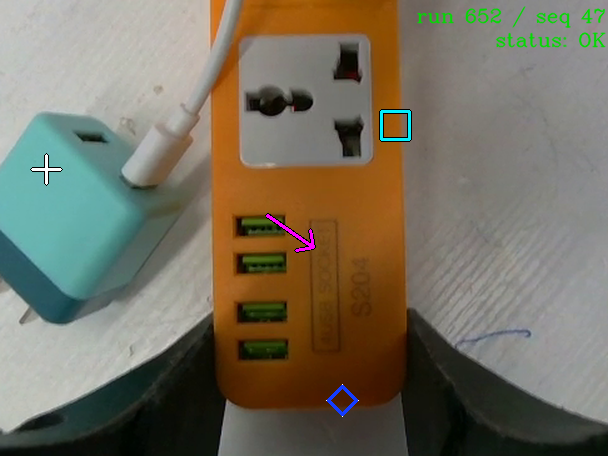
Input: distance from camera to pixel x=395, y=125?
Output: 0.121 meters.
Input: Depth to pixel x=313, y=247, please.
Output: 0.120 meters.
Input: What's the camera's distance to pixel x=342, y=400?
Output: 0.118 meters.
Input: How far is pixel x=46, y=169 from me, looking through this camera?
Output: 0.130 meters.
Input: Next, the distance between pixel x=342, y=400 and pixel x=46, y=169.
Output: 0.095 meters.
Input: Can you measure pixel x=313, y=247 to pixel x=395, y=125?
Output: 0.037 meters.
